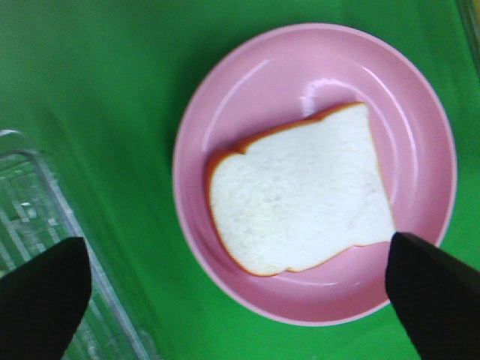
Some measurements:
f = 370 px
Input: pos of the bread slice relative to cam, x right, y up, z backward, in cm
Output: (4.1, -2.3, -25.9)
